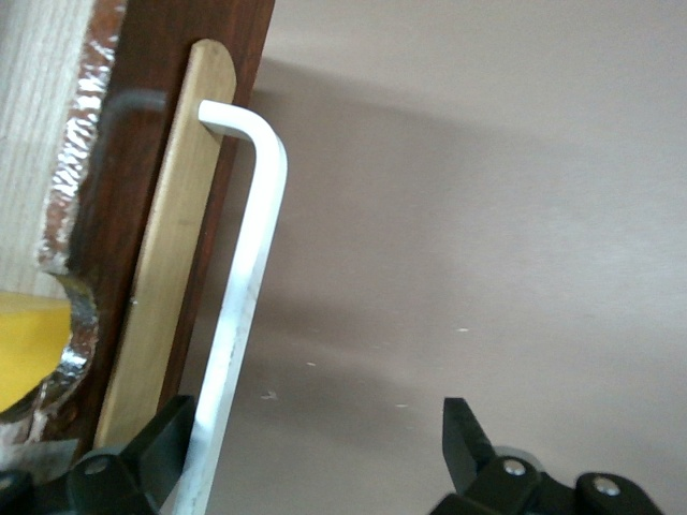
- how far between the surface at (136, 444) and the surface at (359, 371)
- 0.170 meters
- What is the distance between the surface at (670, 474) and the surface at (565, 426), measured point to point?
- 0.060 meters
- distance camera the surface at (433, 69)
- 0.275 meters
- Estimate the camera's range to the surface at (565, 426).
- 0.249 meters
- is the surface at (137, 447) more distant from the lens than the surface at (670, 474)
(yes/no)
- no
